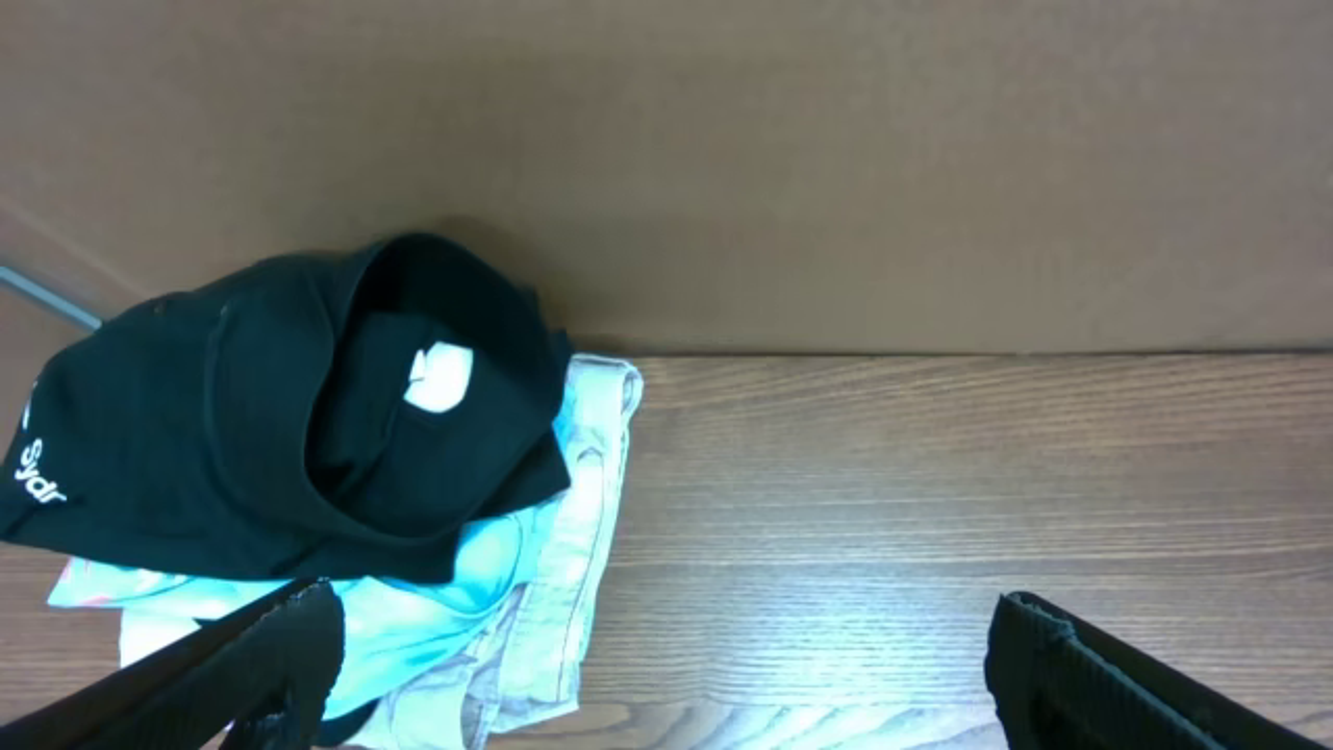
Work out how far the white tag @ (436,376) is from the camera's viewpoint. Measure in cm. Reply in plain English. The white tag @ (436,376) is at a depth of 29.7cm.
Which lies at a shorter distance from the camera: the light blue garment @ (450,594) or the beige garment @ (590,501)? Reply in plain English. Of the light blue garment @ (450,594) and the beige garment @ (590,501), the camera is closer to the light blue garment.
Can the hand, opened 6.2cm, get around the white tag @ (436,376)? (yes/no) Yes.
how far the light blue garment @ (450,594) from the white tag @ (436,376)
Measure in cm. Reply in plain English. A straight line from the light blue garment @ (450,594) to the white tag @ (436,376) would be 10.6cm long.
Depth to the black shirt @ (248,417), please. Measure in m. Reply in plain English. The depth of the black shirt @ (248,417) is 0.270m.
